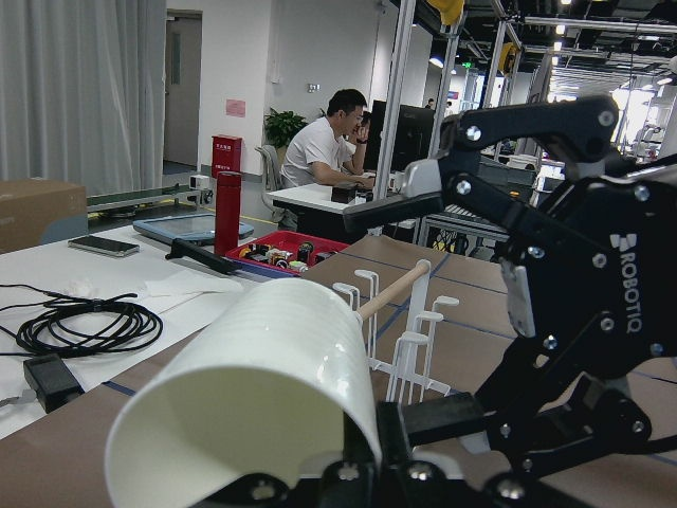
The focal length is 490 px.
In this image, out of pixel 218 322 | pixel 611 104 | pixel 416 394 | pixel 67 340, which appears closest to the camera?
pixel 218 322

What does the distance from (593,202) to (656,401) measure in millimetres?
699

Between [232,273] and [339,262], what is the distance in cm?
26.6

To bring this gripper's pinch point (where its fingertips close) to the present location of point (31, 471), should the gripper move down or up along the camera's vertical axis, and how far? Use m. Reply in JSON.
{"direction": "down", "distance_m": 0.143}

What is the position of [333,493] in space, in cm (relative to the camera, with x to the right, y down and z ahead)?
(-0.2, 5.1, 10.6)

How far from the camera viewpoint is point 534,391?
0.655 ft

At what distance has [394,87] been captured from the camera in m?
1.274

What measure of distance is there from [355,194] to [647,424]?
2.111 metres

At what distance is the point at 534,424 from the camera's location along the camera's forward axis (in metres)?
0.215

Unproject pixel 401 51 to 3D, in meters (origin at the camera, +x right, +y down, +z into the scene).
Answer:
(0.155, -0.525, 1.258)

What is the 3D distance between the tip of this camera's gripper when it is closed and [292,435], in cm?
3.4

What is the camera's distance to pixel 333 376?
129 mm

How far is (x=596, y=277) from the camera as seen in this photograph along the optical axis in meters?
0.190

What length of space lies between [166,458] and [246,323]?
0.051m

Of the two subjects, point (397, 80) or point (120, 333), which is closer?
point (120, 333)

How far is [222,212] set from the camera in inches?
50.25

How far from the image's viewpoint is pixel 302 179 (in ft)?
9.030

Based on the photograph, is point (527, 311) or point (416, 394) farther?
point (416, 394)

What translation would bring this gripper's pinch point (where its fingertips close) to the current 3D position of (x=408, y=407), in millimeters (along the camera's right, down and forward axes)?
(18, 12, 64)

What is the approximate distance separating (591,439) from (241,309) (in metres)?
0.156

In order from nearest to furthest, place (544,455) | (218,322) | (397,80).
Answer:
(218,322)
(544,455)
(397,80)

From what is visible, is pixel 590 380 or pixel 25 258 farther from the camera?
pixel 25 258

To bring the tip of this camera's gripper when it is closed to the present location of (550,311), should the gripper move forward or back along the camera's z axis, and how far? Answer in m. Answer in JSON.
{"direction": "forward", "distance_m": 0.034}

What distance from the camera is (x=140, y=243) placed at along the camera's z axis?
1.323 m

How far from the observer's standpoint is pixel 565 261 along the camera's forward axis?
18.9 centimetres

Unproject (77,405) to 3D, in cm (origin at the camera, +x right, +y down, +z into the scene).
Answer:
(-29.7, 16.9, 55.1)

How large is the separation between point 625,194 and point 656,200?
0.012 meters
